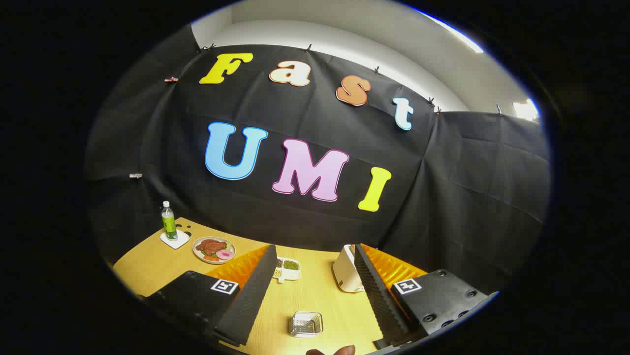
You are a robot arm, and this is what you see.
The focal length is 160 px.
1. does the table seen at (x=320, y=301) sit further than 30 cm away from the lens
yes
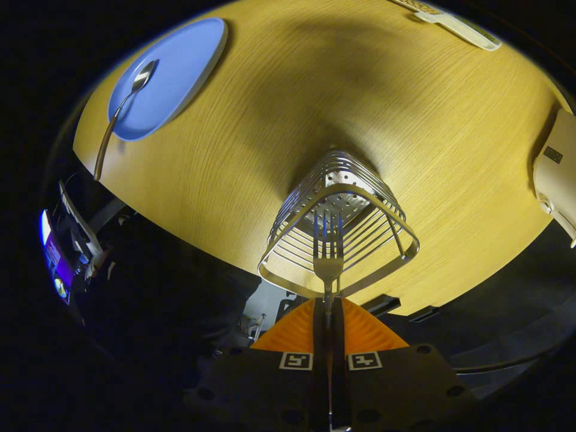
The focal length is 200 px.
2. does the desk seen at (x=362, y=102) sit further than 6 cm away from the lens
yes
